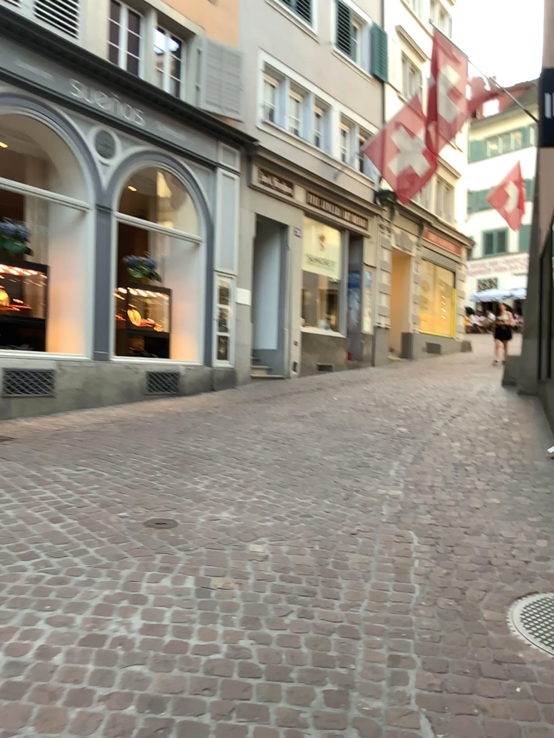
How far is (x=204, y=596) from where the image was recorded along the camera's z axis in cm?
259

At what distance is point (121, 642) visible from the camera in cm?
220

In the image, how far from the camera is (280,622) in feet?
8.00

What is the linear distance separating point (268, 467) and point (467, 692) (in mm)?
2875

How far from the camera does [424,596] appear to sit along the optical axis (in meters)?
2.74

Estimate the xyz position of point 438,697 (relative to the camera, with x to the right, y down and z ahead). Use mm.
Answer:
(538, 1114, 2029)

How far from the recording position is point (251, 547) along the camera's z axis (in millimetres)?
3164

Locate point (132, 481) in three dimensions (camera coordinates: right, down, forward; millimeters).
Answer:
(-970, 817, 4160)

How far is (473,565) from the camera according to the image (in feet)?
10.1

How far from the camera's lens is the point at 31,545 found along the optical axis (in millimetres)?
2967

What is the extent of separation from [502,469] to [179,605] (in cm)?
319

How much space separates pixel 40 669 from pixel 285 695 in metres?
0.81

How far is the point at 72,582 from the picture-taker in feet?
8.60

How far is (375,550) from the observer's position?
10.6ft

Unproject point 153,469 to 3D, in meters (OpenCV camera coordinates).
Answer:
(-0.90, 0.80, 4.48)

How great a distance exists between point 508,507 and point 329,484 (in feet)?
3.99
